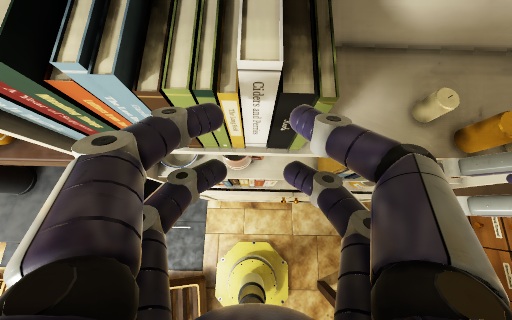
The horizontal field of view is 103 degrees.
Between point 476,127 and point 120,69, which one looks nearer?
point 120,69

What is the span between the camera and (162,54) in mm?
220

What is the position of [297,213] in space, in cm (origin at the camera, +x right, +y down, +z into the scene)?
(35.8, 46.1, 176.9)

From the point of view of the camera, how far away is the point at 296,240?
5.629ft

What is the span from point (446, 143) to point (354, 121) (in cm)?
18.5

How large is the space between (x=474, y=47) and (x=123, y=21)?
67.9cm

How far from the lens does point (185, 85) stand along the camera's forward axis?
212 millimetres

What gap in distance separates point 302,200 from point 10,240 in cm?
164.0

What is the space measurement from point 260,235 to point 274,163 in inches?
46.29

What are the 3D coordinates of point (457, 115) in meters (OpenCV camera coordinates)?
(0.417, -0.092, 0.425)

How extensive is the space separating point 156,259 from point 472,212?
416mm

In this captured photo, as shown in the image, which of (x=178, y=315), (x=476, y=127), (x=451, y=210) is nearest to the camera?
(x=451, y=210)

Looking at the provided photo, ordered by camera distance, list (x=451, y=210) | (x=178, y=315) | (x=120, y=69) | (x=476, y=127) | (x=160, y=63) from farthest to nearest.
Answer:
1. (x=178, y=315)
2. (x=476, y=127)
3. (x=160, y=63)
4. (x=120, y=69)
5. (x=451, y=210)

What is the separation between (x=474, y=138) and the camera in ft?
1.224

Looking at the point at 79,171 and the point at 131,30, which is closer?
the point at 79,171

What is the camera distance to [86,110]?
0.856 feet

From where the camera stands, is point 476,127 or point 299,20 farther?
point 476,127

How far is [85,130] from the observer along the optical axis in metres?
0.338

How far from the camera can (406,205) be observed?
73 mm

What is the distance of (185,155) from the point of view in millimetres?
717

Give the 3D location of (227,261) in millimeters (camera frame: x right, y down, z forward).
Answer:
(-226, 805, 1628)

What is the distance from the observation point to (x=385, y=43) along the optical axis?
1.484 feet

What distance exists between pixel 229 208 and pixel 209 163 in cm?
163.2
